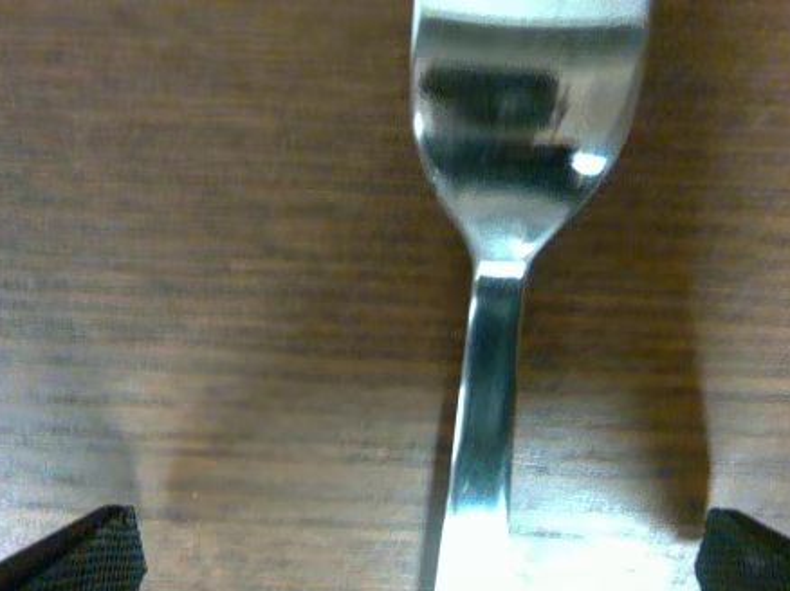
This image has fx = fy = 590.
* **depth to the metal fork located at (523,63) (inches):** 2.8
* **distance from fingertips to the shiny utensil handle located at (473,577) (inches):** 0.7
* **the metal fork located at (523,63) in-plane TCP correction (inches):** right: 0.5 / up: 2.8
